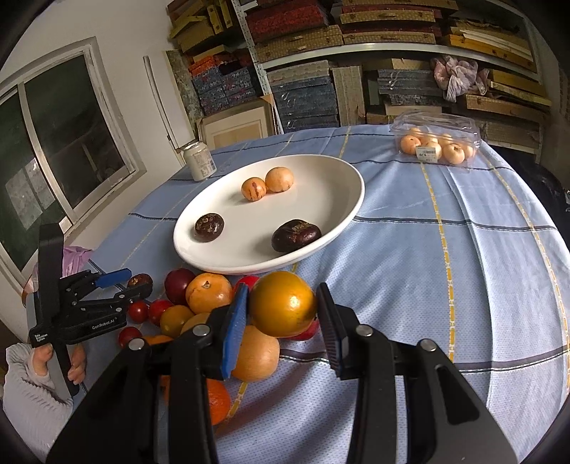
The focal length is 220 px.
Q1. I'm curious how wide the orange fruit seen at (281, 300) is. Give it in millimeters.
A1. 33 millimeters

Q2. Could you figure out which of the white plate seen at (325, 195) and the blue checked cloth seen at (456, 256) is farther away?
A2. the white plate

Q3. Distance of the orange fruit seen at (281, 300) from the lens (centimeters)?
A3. 10.0 centimeters

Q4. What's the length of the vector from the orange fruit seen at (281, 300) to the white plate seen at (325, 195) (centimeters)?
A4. 21.4 centimeters

